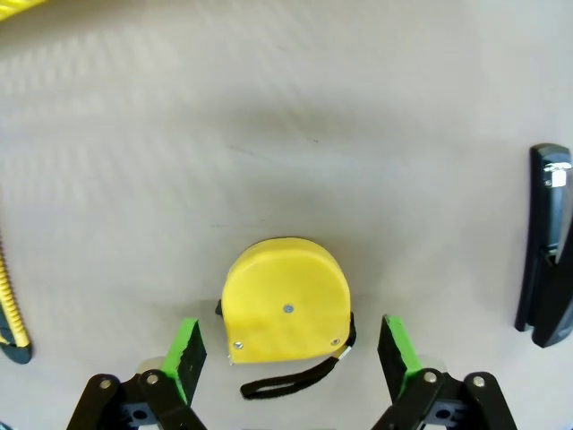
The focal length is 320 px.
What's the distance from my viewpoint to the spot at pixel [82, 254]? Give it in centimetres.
Approximately 15.4 cm.
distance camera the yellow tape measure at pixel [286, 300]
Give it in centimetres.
Approximately 13.9 cm.
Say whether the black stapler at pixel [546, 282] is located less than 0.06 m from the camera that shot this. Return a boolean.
False
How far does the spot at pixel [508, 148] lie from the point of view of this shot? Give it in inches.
Approximately 5.7 in.
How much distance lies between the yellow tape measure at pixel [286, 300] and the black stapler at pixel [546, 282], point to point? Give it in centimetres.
Approximately 15.3 cm.
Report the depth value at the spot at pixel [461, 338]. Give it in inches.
Approximately 6.9 in.
